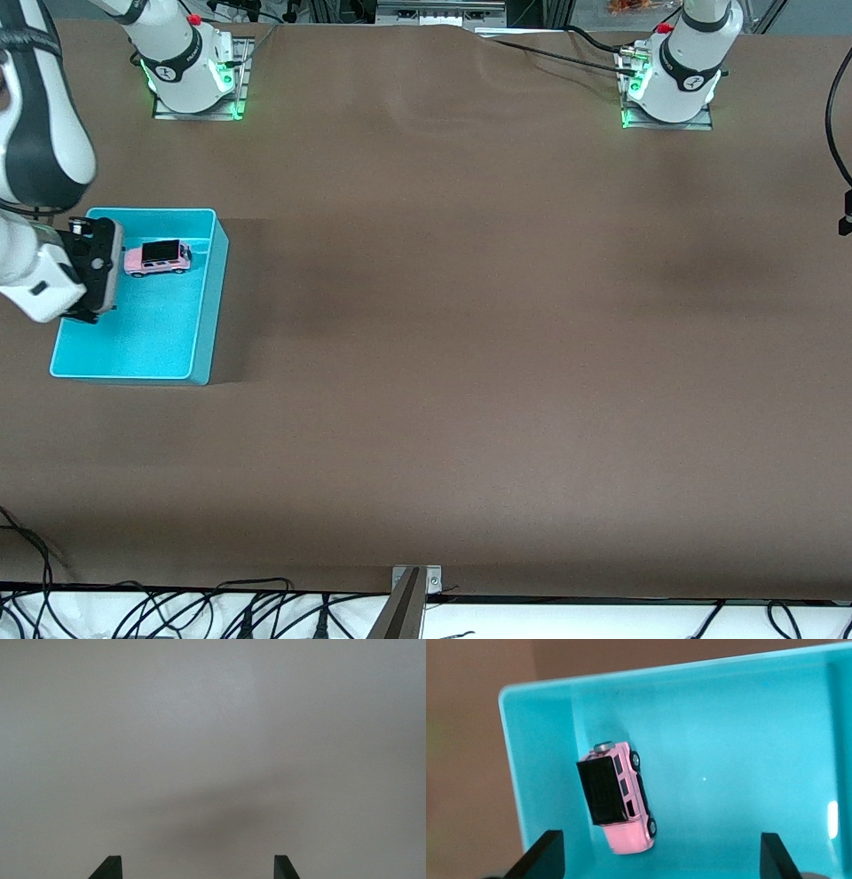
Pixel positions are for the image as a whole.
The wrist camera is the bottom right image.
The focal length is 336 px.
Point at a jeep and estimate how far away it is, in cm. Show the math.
Position in the image: (618, 798)
Edge pixels: (603, 742), (630, 852)
Size in pixels = sqrt((630 - 603)**2 + (852 - 742)**2) = 113 px
Physical size ~ 12.6 cm
Distance from the camera = focal length * physical size / size in pixels = 336 * 12.6 / 113 = 37.5 cm
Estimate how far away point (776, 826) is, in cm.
36.0
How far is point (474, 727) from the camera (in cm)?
43.9
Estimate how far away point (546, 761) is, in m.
0.355
